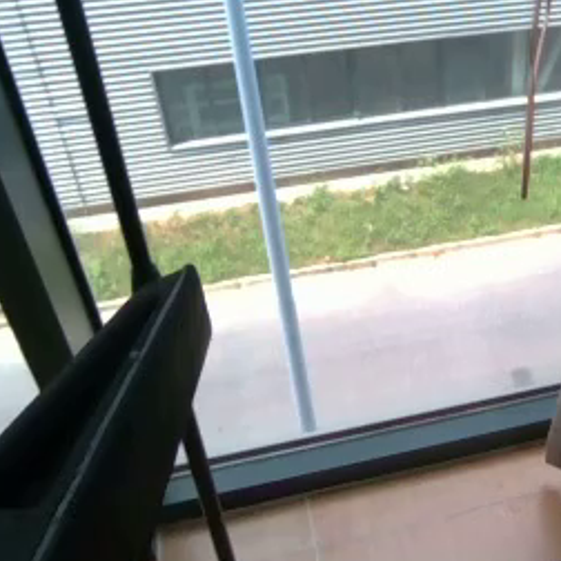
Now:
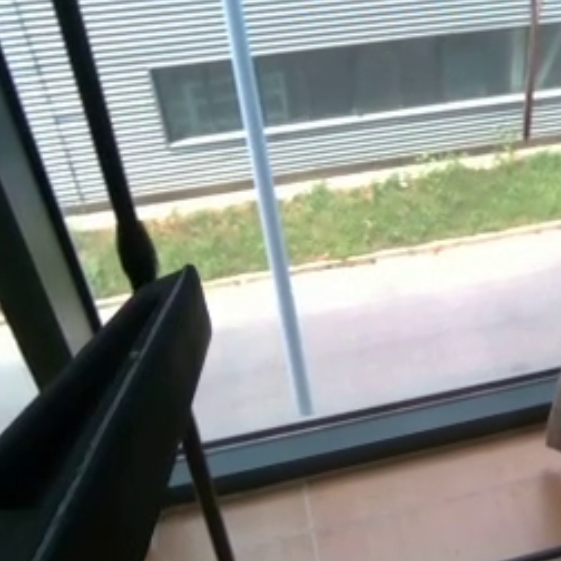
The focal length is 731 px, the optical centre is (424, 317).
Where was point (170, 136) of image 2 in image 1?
[172, 139]
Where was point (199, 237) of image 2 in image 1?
[200, 239]
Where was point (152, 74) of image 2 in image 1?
[154, 77]
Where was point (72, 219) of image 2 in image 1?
[74, 221]
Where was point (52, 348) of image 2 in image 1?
[53, 350]
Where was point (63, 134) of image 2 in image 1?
[65, 136]
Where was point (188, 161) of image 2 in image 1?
[191, 163]
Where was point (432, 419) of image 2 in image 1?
[434, 424]
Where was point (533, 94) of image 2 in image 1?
[535, 99]
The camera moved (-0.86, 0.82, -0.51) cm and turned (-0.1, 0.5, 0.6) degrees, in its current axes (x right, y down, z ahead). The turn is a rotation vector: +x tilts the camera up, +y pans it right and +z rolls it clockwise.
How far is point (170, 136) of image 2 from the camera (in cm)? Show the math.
Same point in image 1: (172, 139)
Lens distortion: small
Corrected for the turn = (172, 139) rotated by (0.1, -0.5, -0.6) degrees = (163, 140)
Disparity in x = 163 − 170 = -7 px, too small to triangulate
Estimated depth ≈ 120.6 cm
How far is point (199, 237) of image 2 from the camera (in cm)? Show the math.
Same point in image 1: (200, 239)
Lens distortion: small
Corrected for the turn = (200, 239) rotated by (0.1, -0.5, -0.6) degrees = (192, 240)
Disparity in x = 192 − 199 = -7 px, too small to triangulate
Estimated depth ≈ 133.1 cm
